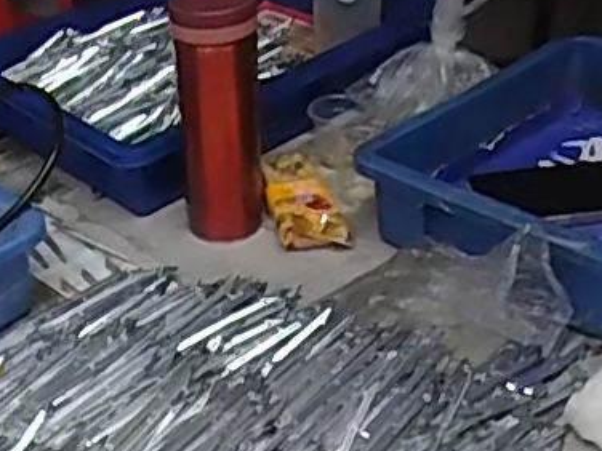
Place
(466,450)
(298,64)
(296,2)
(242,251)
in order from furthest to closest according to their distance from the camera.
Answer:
(296,2)
(298,64)
(242,251)
(466,450)

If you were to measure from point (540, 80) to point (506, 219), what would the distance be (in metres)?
0.229

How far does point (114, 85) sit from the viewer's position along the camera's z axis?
0.748 meters

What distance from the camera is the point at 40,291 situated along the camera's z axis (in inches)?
24.78

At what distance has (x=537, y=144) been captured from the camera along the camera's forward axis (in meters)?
0.760

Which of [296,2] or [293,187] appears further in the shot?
[296,2]

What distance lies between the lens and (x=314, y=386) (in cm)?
50.4

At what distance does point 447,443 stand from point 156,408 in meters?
0.154

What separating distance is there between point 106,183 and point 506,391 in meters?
0.348

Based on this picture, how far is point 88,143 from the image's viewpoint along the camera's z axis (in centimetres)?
66.9

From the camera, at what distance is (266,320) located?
0.560 meters

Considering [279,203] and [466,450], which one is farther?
[279,203]

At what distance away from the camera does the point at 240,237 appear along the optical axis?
680 mm

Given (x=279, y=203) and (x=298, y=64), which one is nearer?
(x=279, y=203)

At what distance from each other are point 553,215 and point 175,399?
0.320m

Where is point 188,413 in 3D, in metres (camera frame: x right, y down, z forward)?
(-0.060, 0.100, 0.466)

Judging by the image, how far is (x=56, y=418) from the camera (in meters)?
0.471

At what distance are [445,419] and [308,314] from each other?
0.118 m

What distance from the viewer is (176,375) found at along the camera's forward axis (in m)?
0.488

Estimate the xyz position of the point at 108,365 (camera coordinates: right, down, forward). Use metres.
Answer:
(-0.112, 0.082, 0.509)

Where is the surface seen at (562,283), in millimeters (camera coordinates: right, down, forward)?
(155, 36, 556)

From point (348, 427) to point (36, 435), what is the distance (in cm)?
16.8

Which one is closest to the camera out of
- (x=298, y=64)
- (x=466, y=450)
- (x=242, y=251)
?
(x=466, y=450)
